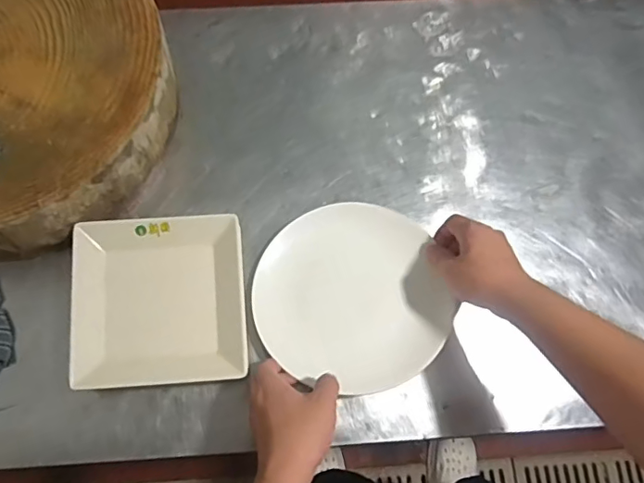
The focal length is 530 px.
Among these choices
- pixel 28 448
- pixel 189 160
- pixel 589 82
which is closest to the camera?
pixel 28 448

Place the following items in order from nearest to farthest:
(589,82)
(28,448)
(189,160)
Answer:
(28,448) < (189,160) < (589,82)

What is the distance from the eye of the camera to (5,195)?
0.523 metres

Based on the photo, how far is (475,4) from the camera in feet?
2.621

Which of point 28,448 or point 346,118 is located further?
point 346,118

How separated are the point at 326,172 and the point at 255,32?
0.228 metres

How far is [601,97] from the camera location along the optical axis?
770 mm

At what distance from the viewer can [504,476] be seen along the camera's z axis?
140.8cm

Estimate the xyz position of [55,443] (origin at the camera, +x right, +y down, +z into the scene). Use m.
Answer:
(-0.302, 0.229, 0.563)

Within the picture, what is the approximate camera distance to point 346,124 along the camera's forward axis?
719 millimetres

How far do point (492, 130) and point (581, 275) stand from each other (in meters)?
0.219

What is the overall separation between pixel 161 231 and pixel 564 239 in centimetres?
50.2

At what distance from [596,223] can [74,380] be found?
0.659 m

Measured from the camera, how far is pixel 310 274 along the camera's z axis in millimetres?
635

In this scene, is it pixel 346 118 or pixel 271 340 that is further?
pixel 346 118

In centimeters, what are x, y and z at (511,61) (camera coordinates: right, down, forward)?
(25.9, -24.7, 77.6)

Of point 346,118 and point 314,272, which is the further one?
point 346,118

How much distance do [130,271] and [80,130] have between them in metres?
0.162

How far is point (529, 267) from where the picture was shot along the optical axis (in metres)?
0.683

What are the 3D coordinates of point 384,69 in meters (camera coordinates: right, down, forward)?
(0.082, -0.233, 0.750)

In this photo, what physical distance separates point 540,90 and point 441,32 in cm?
15.8

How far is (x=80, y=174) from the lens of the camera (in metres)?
0.538

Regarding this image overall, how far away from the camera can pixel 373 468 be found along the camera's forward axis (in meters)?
1.395
